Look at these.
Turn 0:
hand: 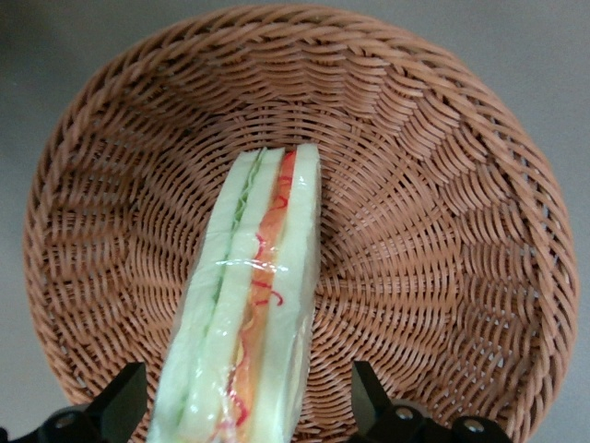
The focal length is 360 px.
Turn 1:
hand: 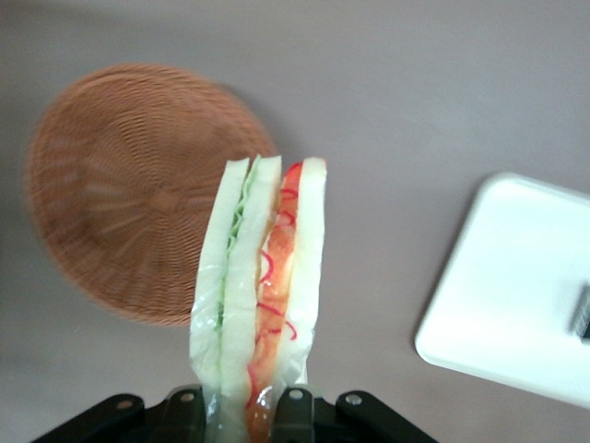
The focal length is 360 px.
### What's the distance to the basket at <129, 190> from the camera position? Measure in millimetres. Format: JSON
{"estimate_mm": 431}

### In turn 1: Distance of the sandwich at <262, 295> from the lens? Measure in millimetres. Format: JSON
{"estimate_mm": 134}

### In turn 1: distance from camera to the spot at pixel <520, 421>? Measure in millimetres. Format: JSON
{"estimate_mm": 520}

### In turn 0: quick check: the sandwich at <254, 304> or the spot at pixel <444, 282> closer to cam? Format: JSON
{"estimate": "sandwich at <254, 304>"}

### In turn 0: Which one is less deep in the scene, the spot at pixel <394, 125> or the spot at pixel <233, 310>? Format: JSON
{"estimate": "spot at pixel <233, 310>"}

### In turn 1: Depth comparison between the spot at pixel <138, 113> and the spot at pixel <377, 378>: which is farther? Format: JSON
{"estimate": "spot at pixel <377, 378>"}

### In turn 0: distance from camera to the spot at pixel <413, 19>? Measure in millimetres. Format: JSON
{"estimate_mm": 199}

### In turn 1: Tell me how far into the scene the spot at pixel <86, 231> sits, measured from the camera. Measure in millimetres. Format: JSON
{"estimate_mm": 445}

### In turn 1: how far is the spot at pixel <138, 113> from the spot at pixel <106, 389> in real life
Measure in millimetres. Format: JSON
{"estimate_mm": 408}

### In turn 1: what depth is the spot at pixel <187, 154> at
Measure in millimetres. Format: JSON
{"estimate_mm": 414}

